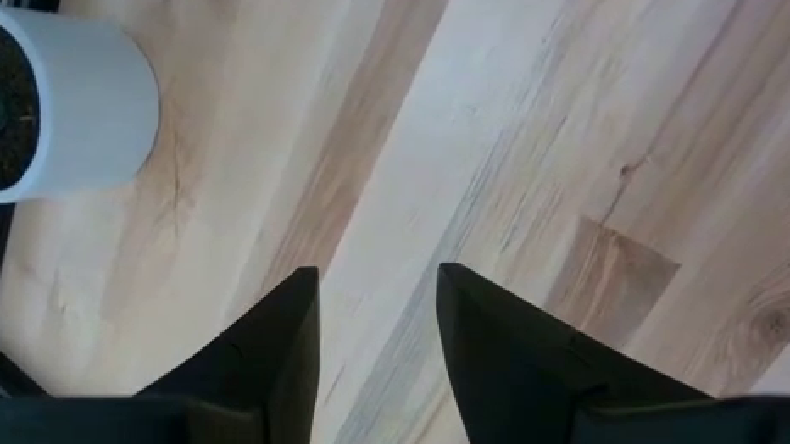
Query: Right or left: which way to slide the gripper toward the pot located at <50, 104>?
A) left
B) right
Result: A)
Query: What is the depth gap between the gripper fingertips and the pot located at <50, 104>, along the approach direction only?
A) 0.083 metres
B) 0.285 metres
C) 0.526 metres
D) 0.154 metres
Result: D)
